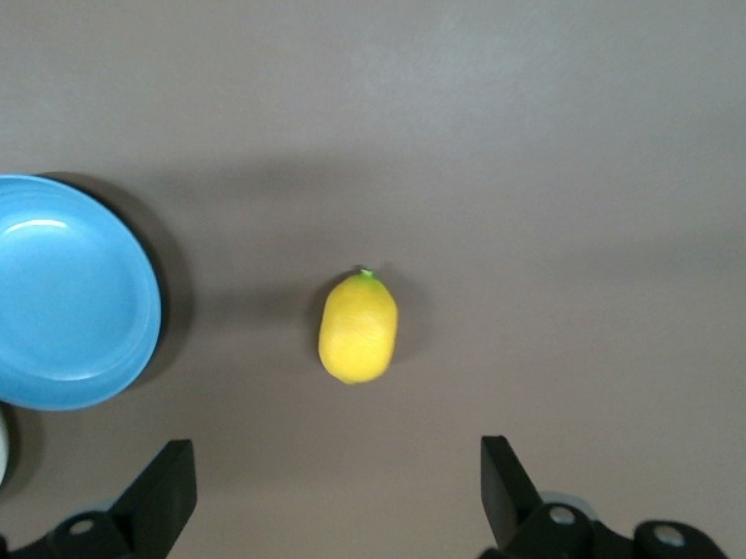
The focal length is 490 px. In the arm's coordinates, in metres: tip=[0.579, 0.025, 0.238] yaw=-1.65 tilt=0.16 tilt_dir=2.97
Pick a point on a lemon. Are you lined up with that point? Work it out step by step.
Lemon: at (361, 314)
Where the gripper would land: (359, 259)
Offset right in the picture ≈ 0.002 m
Offset up in the picture ≈ -0.026 m
Picture right, in the arm's axes = (cos(yaw), sin(yaw)) = (cos(-1.65), sin(-1.65)) = (-0.079, -0.997)
Picture up, in the arm's axes = (-sin(yaw), cos(yaw)) = (0.997, -0.079)
Move = offset right · picture right + offset up · picture up = 0.002 · (-0.079, -0.997) + (-0.026) · (0.997, -0.079) = (-0.026, 0.000) m
Goal = tip + move = (0.579, 0.025) + (-0.026, 0.000) = (0.553, 0.025) m
Distance to move = √((-0.026)² + 0.000²) = 0.026 m
Lined up (within 0.02 m)? 0.026 ≥ 0.02, so no
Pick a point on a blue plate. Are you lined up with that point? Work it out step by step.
Blue plate: at (64, 303)
Where the gripper would land: (359, 259)
Offset right in the picture ≈ -0.246 m
Offset up in the picture ≈ -0.033 m
Picture right, in the arm's axes = (cos(yaw), sin(yaw)) = (cos(-1.65), sin(-1.65)) = (-0.079, -0.997)
Picture up, in the arm's axes = (-sin(yaw), cos(yaw)) = (0.997, -0.079)
Move = offset right · picture right + offset up · picture up = -0.246 · (-0.079, -0.997) + (-0.033) · (0.997, -0.079) = (-0.013, 0.248) m
Goal = tip + move = (0.579, 0.025) + (-0.013, 0.248) = (0.566, 0.273) m
Distance to move = √((-0.013)² + 0.248²) = 0.248 m
Lined up (within 0.02 m)? 0.248 ≥ 0.02, so no
